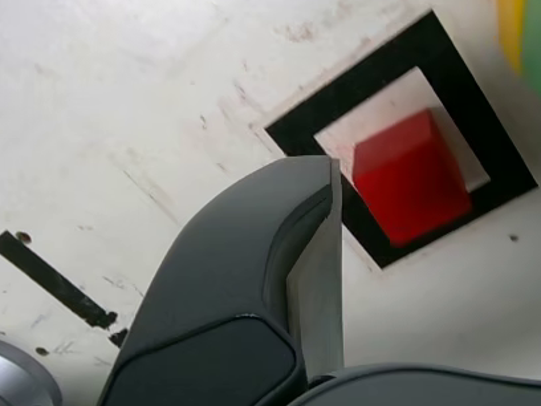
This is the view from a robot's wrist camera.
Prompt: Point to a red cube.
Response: [413, 175]

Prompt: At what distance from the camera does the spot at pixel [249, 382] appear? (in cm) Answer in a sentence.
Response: It's about 6.6 cm away.

